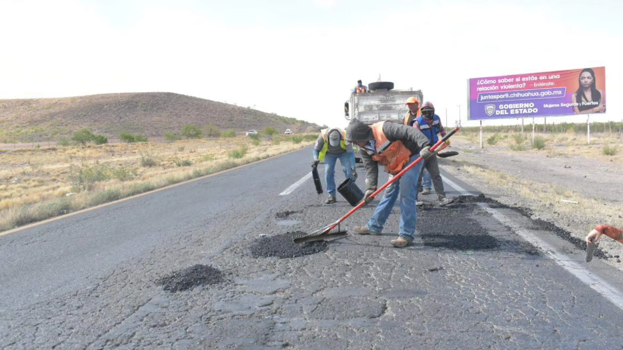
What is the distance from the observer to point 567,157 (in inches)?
1027

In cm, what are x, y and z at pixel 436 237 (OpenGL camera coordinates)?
(152, -76, -596)

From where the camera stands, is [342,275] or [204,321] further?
[342,275]

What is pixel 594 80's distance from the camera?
3172 cm

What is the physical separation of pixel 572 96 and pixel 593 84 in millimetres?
1526

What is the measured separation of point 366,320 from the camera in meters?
3.53

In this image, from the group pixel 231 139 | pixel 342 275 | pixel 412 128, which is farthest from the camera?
pixel 231 139

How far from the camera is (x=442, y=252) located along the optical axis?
5.29m

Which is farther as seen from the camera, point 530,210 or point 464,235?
point 530,210

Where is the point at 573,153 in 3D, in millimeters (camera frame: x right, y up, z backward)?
(15006, 1248, -28219)

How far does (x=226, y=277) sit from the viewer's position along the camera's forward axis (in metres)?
4.59

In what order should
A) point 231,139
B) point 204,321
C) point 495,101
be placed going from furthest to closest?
point 231,139 → point 495,101 → point 204,321

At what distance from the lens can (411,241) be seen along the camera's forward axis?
561cm

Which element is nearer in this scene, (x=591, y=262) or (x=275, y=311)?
(x=275, y=311)

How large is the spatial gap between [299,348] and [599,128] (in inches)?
2830

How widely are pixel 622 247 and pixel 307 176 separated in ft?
31.3

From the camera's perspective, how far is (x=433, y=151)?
5109 mm

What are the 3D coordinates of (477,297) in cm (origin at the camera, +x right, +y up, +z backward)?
(133, -98, -394)

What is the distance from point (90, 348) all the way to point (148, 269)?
1808mm

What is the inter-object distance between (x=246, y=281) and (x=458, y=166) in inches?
558

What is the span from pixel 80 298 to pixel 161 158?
3067 cm

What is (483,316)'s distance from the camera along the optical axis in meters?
3.55

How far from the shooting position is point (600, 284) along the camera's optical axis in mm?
4160
